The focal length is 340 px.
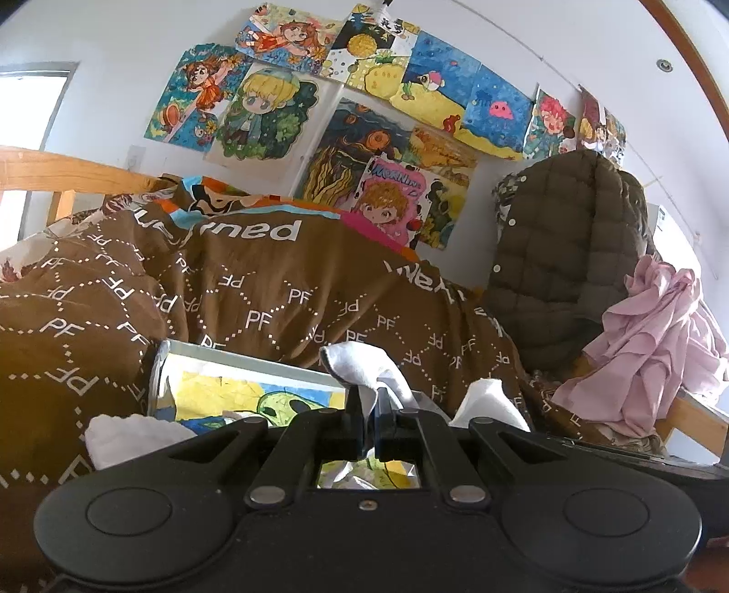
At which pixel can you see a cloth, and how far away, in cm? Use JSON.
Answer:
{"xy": [647, 347], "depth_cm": 47.6}

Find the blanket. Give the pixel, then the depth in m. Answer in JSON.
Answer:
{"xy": [274, 297], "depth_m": 0.462}

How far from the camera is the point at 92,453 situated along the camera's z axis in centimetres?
11.6

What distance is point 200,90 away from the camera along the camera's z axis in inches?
31.88

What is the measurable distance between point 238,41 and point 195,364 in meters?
1.065

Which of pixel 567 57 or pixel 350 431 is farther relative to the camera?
pixel 567 57

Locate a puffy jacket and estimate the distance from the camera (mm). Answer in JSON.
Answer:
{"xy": [565, 256], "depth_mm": 752}

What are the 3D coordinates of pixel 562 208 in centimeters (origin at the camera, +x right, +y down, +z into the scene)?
(50.8, -27.7, 76.5)

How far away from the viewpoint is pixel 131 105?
2.489 feet

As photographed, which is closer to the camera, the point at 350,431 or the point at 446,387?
the point at 350,431

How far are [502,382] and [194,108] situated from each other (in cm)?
112.4

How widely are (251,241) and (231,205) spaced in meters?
0.284

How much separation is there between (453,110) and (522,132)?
0.985ft

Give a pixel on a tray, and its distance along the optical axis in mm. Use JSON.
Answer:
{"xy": [255, 365], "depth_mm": 353}

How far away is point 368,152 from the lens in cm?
98.8

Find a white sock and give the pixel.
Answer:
(365, 365)

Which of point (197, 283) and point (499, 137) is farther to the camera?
point (499, 137)

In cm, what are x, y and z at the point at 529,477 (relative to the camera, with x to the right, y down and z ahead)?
(3.5, 3.5, 6.2)

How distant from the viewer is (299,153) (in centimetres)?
94.4

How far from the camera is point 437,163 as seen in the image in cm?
104.5

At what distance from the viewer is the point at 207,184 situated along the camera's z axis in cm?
78.4

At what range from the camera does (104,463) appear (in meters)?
0.111
